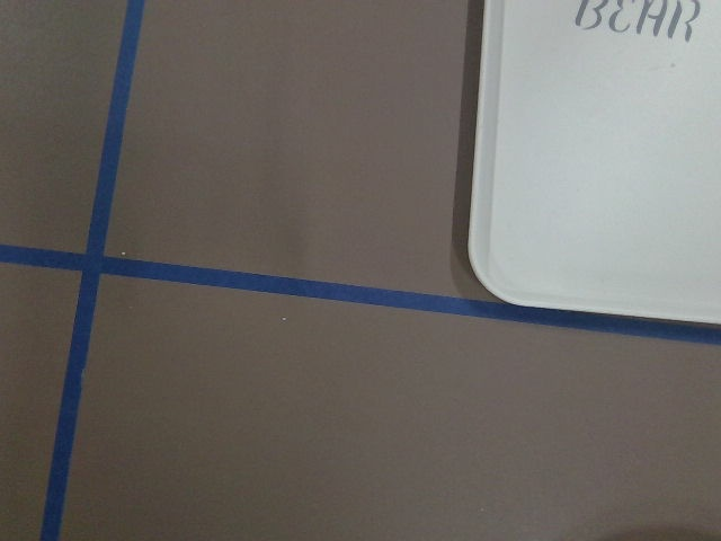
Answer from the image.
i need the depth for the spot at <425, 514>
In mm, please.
302 millimeters.
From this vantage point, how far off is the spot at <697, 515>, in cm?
31.3 centimeters.
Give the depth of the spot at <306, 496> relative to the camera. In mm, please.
299 millimeters.
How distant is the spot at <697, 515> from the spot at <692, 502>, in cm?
0.9 centimeters.
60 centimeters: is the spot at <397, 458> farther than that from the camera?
No.
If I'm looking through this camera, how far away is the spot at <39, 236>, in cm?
30.3 centimeters.
